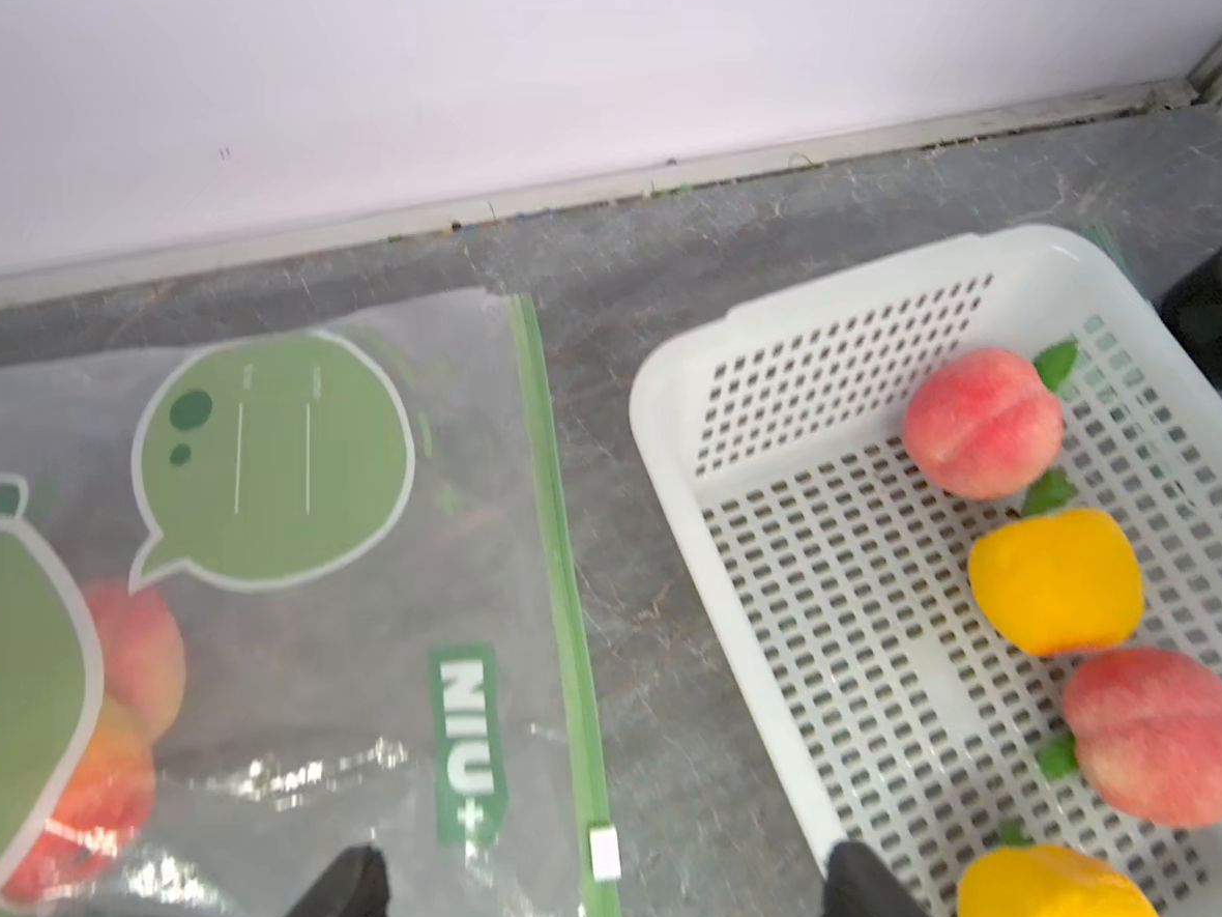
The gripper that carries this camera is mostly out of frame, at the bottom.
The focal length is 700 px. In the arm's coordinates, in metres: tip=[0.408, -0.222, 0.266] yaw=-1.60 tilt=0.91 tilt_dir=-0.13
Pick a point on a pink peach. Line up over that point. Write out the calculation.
Pink peach: pixel (986, 418)
Going straight down, the gripper lands at: (525, 848)
Error right in the image ~ 0.220 m
Error up in the image ~ 0.180 m
Image right, in the arm's axes = (cos(yaw), sin(yaw)) = (cos(-1.60), sin(-1.60)) = (-0.029, -1.000)
Image up, in the arm's axes = (-sin(yaw), cos(yaw)) = (1.000, -0.029)
Move = error right * image right + error up * image up = 0.220 * (-0.029, -1.000) + 0.180 * (1.000, -0.029) = (0.174, -0.225) m
New position = tip + move = (0.408, -0.222) + (0.174, -0.225) = (0.582, -0.447) m
Distance to move = sqrt(0.174**2 + (-0.225)**2) = 0.284 m
Already lined up (within 0.02 m)? 0.284 >= 0.02, so no
